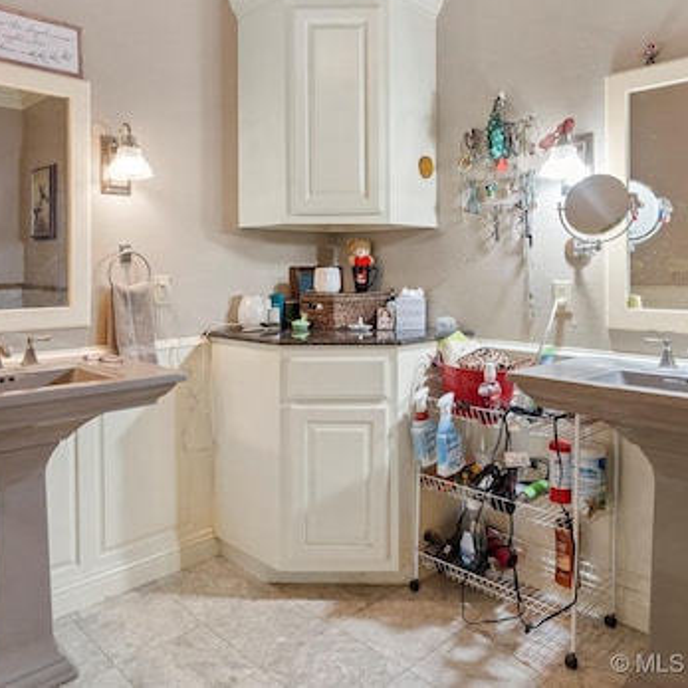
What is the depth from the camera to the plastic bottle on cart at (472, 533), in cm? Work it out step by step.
Edge pixels: (472, 501), (472, 571)
True size across the line of sight: about 26.3 cm
Size in the image = 571 - 501 = 70 px
Focal length: about 590 px
Distance = focal length * true size / size in the image = 590 * 26.3 / 70 = 221.7 cm
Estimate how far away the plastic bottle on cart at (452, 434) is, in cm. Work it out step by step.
Edge pixels: (446, 393), (450, 476)
True size across the line of sight: about 31.1 cm
Size in the image = sqrt((450 - 446)^2 + (476 - 393)^2) = 83 px
Distance = focal length * true size / size in the image = 590 * 31.1 / 83 = 221.1 cm
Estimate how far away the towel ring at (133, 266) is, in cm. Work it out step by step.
Edge pixels: (105, 271), (153, 271)
True size across the line of sight: about 18.6 cm
Size in the image = 153 - 105 = 48 px
Distance = focal length * true size / size in the image = 590 * 18.6 / 48 = 228.6 cm
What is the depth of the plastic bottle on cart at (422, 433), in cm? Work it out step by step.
Edge pixels: (423, 386), (423, 470)
True size across the line of sight: about 31.8 cm
Size in the image = 470 - 386 = 84 px
Distance = focal length * true size / size in the image = 590 * 31.8 / 84 = 223.4 cm
